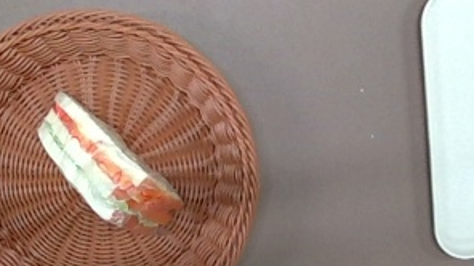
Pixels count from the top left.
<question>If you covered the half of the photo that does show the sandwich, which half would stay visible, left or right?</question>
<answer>right</answer>
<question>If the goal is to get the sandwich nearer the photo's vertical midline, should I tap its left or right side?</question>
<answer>left</answer>
